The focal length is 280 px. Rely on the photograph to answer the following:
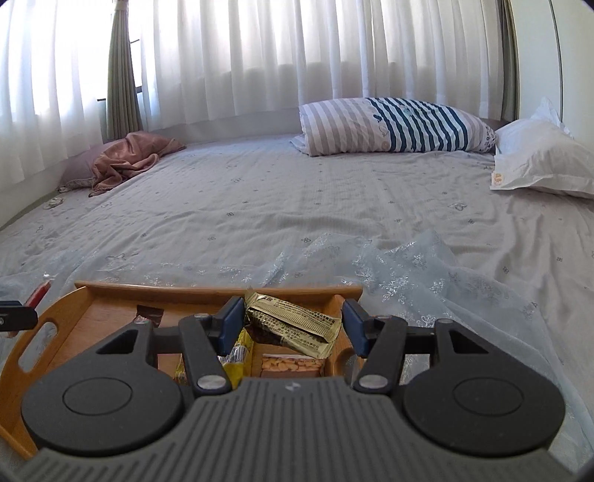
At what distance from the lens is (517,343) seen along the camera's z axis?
0.189m

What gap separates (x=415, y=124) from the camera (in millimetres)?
1008

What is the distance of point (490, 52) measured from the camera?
3.449 ft

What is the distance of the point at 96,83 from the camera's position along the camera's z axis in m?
1.077

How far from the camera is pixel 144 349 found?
66mm

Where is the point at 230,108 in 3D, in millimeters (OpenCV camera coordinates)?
(-360, -726, 1415)

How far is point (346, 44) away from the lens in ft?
3.908

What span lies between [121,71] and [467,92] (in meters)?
2.009

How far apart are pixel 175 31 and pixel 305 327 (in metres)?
1.777

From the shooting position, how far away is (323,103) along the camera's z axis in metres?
1.121

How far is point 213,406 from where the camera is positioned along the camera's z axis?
1.88 inches

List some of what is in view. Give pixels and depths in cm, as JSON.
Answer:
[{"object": "olive-gold packet", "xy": [297, 326], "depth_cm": 13.1}, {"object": "sheer cloth", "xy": [427, 282], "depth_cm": 28.1}]

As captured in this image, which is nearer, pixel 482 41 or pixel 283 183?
pixel 283 183

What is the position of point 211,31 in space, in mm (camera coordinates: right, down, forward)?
(-471, -1160, 1193)

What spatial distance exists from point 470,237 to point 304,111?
0.918 m

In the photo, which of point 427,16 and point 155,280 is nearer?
point 155,280

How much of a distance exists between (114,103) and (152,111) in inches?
10.29

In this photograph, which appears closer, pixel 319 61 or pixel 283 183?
pixel 283 183
